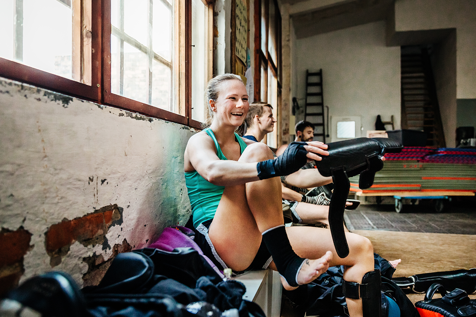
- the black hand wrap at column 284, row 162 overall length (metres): 0.16
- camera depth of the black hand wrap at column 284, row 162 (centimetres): 107
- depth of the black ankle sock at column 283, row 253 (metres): 1.17
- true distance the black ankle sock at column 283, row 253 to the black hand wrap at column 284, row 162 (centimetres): 30
